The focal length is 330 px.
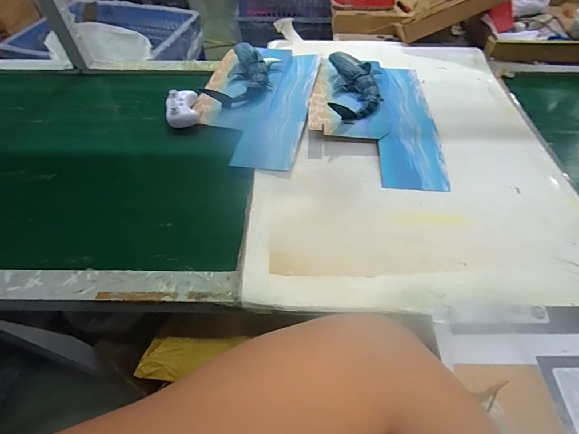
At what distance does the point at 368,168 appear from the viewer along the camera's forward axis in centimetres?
65.8

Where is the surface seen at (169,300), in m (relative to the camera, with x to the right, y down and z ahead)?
(-0.183, 0.126, 0.500)

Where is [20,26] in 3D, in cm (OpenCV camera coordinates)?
(-156.1, -110.9, 187.0)

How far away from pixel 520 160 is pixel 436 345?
457 mm

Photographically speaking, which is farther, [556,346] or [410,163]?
[410,163]

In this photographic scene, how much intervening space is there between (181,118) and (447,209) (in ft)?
1.95

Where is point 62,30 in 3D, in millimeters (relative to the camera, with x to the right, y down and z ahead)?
(-578, -476, 820)

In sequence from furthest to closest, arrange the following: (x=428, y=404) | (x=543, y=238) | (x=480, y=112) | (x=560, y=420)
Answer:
(x=480, y=112), (x=543, y=238), (x=560, y=420), (x=428, y=404)

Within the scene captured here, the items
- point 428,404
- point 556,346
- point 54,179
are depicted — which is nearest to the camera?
point 428,404

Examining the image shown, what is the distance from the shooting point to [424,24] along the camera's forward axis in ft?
3.02

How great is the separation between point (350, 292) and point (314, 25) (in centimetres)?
185.5

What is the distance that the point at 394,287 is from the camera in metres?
0.50

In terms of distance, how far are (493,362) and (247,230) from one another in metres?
0.41

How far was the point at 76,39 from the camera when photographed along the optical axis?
33.92 inches

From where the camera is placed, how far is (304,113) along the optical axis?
74.1cm

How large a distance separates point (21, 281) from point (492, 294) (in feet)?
2.42

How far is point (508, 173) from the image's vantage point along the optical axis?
2.141ft

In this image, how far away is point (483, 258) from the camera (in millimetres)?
537

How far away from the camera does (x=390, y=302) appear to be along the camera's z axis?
0.48 metres

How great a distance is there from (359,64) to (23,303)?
2.648 ft

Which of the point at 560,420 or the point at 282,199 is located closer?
the point at 560,420

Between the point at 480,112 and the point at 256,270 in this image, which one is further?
the point at 480,112

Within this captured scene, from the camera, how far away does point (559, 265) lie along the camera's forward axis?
0.52m
